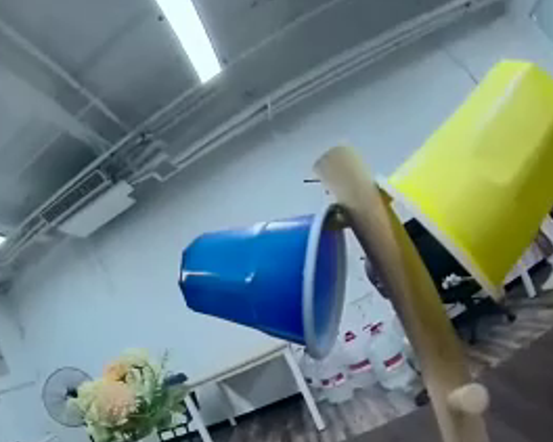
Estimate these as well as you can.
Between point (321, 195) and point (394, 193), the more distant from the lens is point (321, 195).
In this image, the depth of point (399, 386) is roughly 2.37 m.
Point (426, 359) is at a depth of 0.14 m.
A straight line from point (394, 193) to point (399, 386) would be 2.71 m long.
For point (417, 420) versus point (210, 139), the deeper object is point (210, 139).
